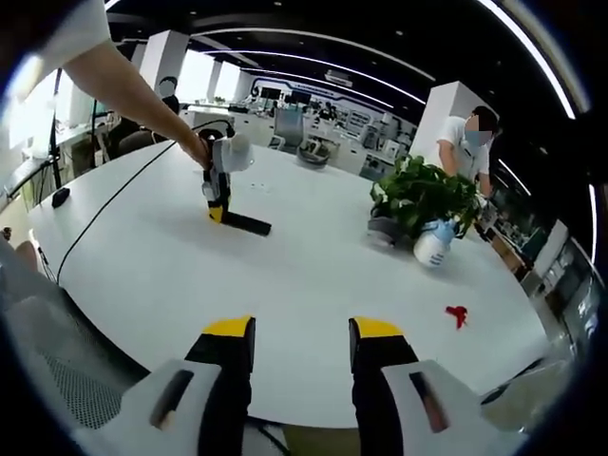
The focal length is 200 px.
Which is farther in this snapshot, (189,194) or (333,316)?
(189,194)

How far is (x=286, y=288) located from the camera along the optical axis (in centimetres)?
34.1

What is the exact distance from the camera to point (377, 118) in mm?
4657

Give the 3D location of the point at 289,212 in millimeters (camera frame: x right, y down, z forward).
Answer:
(-37, -44, 565)

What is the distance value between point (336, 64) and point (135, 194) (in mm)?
5254

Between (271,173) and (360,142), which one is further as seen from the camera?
(360,142)

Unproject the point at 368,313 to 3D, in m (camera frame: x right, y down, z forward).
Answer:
(0.122, 0.161, 0.334)

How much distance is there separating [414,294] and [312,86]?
5.82 m

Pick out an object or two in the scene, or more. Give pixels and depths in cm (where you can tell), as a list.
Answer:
- person (467,142)
- cable (112,198)
- potted green plant (421,198): 48.7 cm
- table (313,285): 36.4 cm

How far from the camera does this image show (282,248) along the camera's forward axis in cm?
42.8

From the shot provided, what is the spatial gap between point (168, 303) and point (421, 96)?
5654mm

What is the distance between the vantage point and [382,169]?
2.70 metres

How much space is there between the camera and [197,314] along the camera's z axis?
0.806 ft

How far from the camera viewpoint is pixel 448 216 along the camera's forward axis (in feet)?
1.58

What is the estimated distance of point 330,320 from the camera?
30.6 cm

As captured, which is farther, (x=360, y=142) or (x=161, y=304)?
(x=360, y=142)

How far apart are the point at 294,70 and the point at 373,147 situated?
3.60 meters

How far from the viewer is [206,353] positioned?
70 mm
